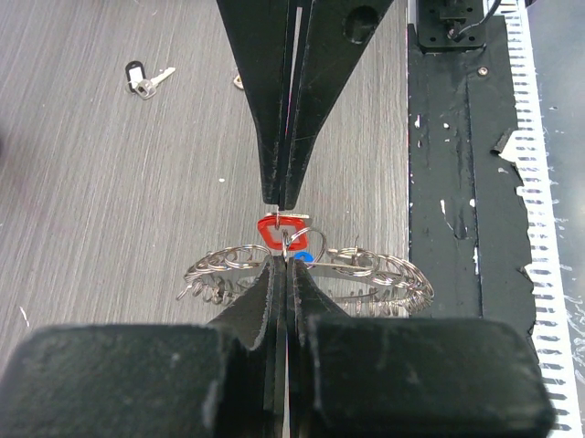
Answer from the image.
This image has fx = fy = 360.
Farther one, the black key near [143, 78] or the red key near [278, 234]?
1. the red key
2. the black key
2. the black key
Looking at this photo, what's the depth of pixel [294, 300]?
1. 96 millimetres
2. 166 millimetres
1. 96 millimetres
Camera-to-pixel [556, 59] range?
1. 372 millimetres
2. 726 millimetres
1. 372 millimetres
Which is at less depth: pixel [498, 265] or pixel [37, 272]?
1. pixel [498, 265]
2. pixel [37, 272]
1. pixel [498, 265]
How far away from the viewer does pixel [499, 387] sit?
1. 14 millimetres
2. 6 millimetres
3. 31 millimetres
4. 3 millimetres
3. 31 millimetres
How far is pixel [152, 292] from where the picture was taken?
1. 2062 millimetres
2. 346 millimetres
3. 1138 millimetres
4. 628 millimetres
2. 346 millimetres
What's the distance from my viewpoint to pixel [146, 242]?
1. 363 millimetres
2. 571 millimetres
3. 899 millimetres
4. 231 millimetres
1. 363 millimetres
